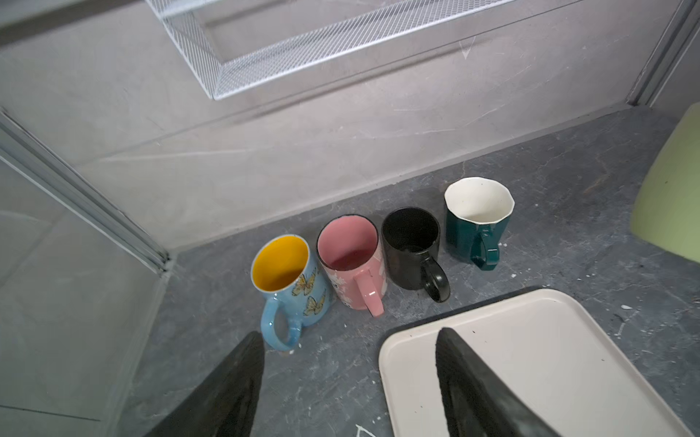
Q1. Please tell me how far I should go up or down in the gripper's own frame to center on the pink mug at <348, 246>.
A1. Down 5.3 inches.

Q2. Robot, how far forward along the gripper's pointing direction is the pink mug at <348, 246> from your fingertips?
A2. About 9.9 inches.

